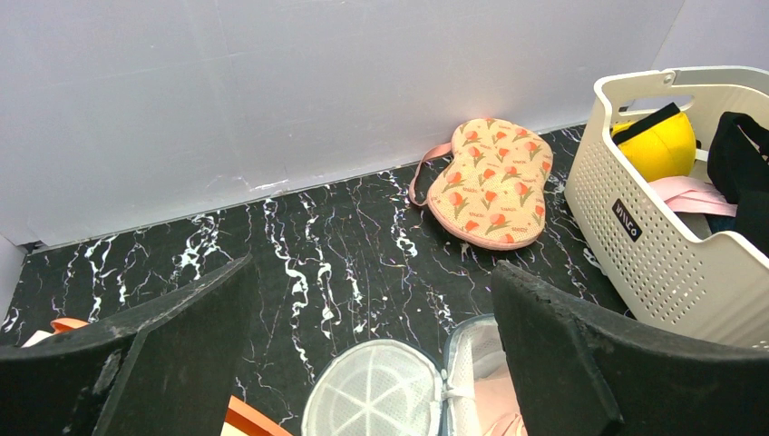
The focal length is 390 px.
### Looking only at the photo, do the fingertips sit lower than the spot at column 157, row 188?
yes

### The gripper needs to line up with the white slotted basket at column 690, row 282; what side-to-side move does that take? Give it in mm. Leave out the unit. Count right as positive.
318

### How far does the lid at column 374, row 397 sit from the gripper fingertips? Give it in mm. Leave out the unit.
301

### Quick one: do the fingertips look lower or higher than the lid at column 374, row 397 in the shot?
higher

